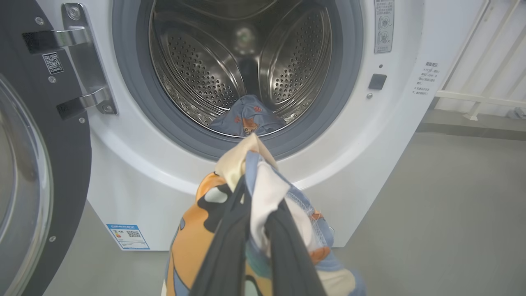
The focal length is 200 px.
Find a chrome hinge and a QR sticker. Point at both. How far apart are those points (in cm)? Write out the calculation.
Chrome hinge: at (81, 62), depth ~ 22.5 cm
QR sticker: at (52, 63), depth ~ 18.3 cm
Gap in the image plane ~ 1.9 cm
Depth gap = 22.5 - 18.3 = 4.2 cm
Distance = sqrt(gap in the image plane**2 + depth gap**2) = sqrt(1.9**2 + 4.2**2) = 4.6 cm
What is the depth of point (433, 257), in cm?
51.8
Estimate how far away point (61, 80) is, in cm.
19.4
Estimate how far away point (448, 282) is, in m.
0.463
